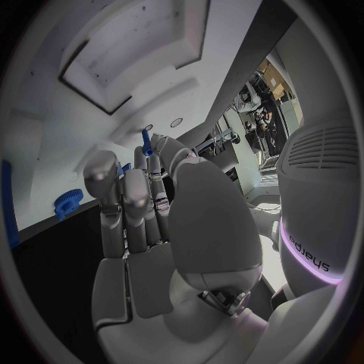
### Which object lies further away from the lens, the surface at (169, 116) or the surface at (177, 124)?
the surface at (177, 124)

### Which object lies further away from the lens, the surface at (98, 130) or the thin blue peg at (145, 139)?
the thin blue peg at (145, 139)

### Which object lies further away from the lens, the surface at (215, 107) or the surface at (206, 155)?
the surface at (206, 155)

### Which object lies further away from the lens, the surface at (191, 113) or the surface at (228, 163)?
the surface at (228, 163)

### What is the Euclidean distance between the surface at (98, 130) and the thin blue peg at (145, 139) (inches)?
approx. 2.1 inches

